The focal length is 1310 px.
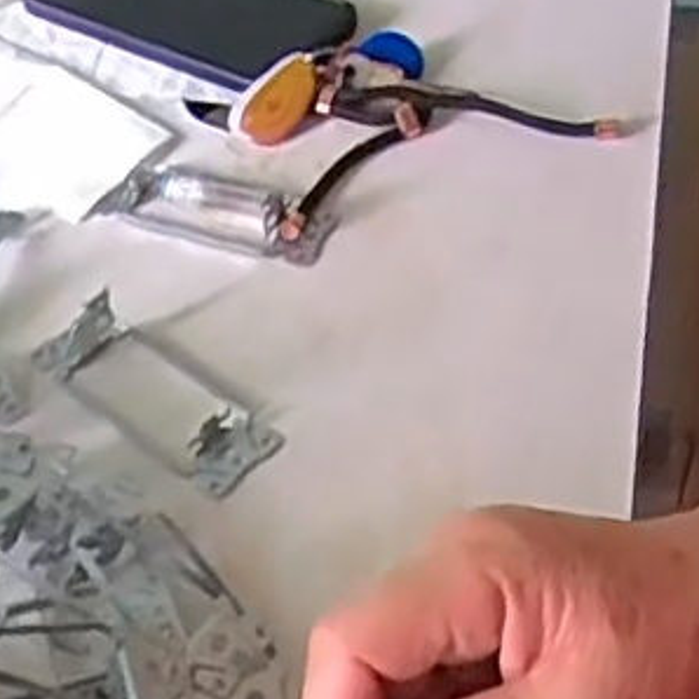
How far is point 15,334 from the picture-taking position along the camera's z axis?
1.690 feet

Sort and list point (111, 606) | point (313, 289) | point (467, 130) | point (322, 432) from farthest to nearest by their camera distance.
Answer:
point (467, 130) → point (313, 289) → point (322, 432) → point (111, 606)

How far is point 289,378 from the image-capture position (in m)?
0.482

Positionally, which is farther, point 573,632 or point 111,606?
point 111,606

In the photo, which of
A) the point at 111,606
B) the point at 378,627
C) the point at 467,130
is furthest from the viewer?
the point at 467,130

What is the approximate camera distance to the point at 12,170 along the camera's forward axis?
0.577 m

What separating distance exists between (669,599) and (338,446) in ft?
0.495

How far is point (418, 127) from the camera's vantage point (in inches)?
22.40

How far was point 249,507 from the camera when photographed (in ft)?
1.469

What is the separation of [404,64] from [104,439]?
0.230m

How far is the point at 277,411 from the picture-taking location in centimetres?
47.3

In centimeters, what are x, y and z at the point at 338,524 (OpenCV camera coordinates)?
(-0.4, 5.8, 43.9)

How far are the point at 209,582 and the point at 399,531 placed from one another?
66mm

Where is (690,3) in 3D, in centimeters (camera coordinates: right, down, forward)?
(42.2, -42.7, 160.1)

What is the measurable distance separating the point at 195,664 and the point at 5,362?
0.557 ft

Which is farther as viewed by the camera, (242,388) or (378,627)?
(242,388)

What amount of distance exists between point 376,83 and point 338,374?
0.519 feet

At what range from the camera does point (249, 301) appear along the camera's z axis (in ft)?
1.693

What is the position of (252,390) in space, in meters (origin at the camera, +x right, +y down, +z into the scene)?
(-0.036, 0.015, 0.480)

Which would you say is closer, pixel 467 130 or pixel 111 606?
pixel 111 606

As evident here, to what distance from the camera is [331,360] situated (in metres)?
0.492

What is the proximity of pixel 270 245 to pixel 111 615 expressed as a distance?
18.1 centimetres

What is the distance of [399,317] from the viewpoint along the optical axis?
0.510 metres
